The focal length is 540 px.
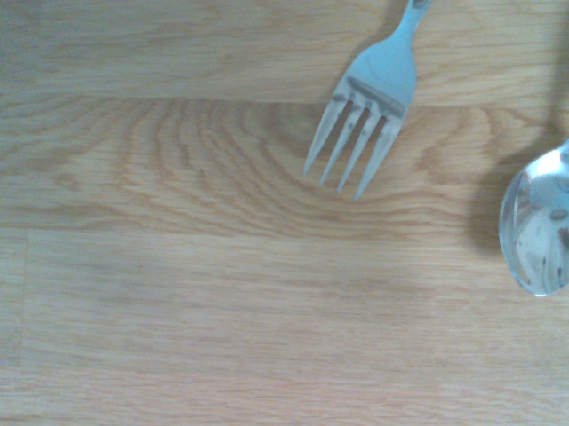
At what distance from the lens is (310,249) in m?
0.203

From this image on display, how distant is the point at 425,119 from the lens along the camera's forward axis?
0.203 m

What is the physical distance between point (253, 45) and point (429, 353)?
133 mm

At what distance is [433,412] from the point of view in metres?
0.200

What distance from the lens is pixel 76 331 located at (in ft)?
0.666

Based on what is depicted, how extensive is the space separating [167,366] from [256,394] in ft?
0.114

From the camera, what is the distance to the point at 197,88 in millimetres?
205

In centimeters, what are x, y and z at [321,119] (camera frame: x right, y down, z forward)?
(1.3, -3.4, 20.4)

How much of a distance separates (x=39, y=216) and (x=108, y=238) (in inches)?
1.06

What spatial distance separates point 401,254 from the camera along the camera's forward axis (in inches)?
7.95

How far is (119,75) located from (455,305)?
0.501ft

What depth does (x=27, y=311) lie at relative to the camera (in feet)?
0.668

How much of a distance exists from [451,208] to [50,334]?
0.515ft

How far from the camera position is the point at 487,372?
200 millimetres

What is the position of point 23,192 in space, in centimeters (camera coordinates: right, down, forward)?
(-9.9, -0.6, 20.5)

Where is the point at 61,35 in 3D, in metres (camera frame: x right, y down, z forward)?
(-0.085, -0.066, 0.206)

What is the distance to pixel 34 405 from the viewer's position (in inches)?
7.97
